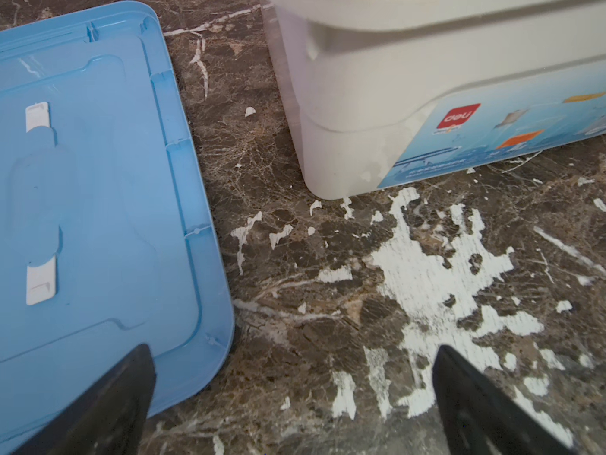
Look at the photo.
Operator: From the camera's perspective, if the gripper moves sideways to knock the flat blue lid seen at 21,205 aside, is the gripper side farthest from the flat blue lid seen at 21,205 its left or right?
Robot: right
Operator: Would you be wrong to say the flat blue lid seen at 21,205 is in neither the centre nor the left of the picture?
Robot: yes
